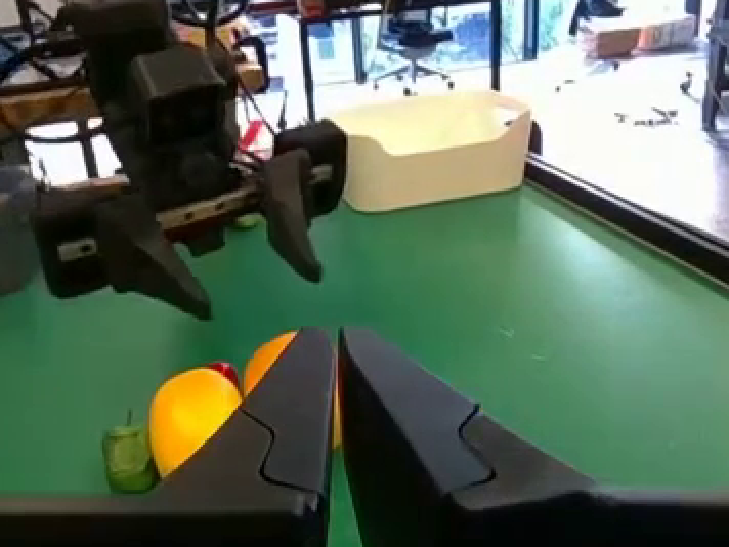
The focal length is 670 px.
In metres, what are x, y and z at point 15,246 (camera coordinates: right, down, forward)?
(-0.304, -0.023, 0.552)

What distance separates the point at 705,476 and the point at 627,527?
0.320 meters

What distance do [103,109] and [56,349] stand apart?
0.574 feet

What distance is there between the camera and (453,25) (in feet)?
12.379

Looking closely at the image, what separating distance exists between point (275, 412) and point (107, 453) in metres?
0.286

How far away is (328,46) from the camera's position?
363.2cm

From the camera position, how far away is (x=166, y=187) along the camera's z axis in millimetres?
364

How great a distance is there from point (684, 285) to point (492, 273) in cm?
12.5

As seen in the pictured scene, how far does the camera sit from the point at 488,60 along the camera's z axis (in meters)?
4.023

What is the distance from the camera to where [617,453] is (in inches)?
13.10

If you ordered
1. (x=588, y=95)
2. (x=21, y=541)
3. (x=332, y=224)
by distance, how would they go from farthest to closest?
(x=588, y=95), (x=332, y=224), (x=21, y=541)

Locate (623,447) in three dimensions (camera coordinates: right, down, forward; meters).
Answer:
(0.122, 0.083, 0.337)

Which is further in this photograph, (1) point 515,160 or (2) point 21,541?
(1) point 515,160

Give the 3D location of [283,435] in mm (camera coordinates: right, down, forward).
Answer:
(-9, 17, 69)

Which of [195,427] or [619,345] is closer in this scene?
[195,427]

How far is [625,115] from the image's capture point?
147.61 inches

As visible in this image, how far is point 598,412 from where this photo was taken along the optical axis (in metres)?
0.360

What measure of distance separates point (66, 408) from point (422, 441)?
1.220 feet

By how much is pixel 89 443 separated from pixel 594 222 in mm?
433

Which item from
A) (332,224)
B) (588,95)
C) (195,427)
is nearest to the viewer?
(195,427)

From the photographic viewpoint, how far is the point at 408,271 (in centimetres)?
52.1

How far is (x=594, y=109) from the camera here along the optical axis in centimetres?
398.8

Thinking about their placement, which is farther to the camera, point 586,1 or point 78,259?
point 586,1
